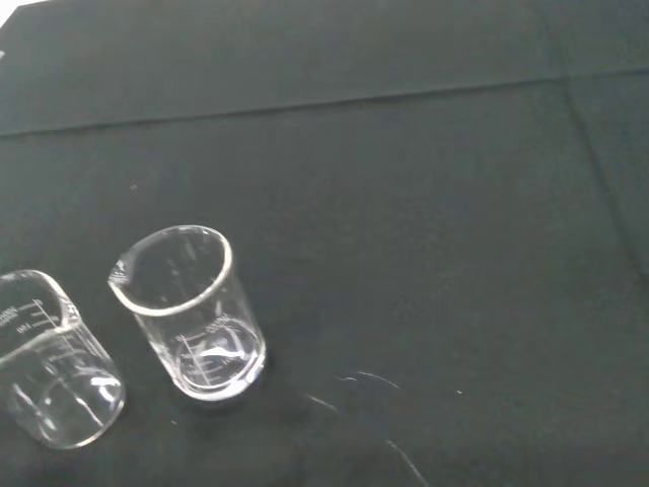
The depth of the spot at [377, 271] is 45 centimetres.
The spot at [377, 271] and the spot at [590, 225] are 16 centimetres apart.
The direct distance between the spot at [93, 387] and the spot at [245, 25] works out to 48 centimetres.
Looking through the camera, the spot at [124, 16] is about 80 centimetres away.
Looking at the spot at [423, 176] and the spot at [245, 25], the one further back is the spot at [245, 25].
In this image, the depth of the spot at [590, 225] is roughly 45 centimetres.
